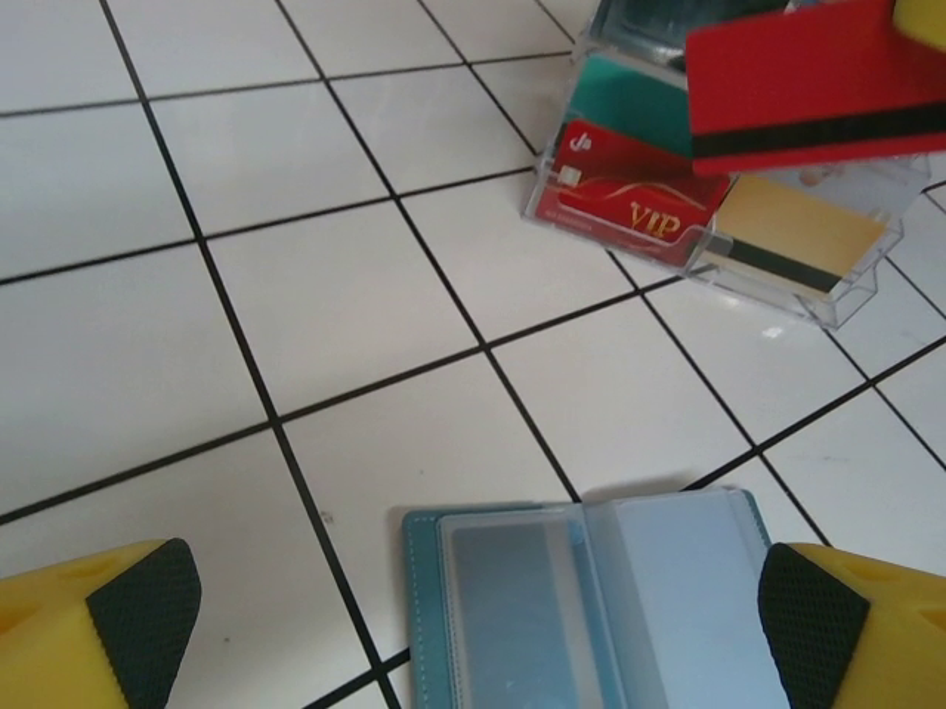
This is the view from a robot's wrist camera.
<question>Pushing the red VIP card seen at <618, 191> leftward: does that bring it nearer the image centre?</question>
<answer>yes</answer>
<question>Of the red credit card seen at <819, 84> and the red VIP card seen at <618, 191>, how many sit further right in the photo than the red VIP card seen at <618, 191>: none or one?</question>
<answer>one</answer>
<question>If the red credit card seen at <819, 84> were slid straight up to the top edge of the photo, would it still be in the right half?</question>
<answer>yes</answer>
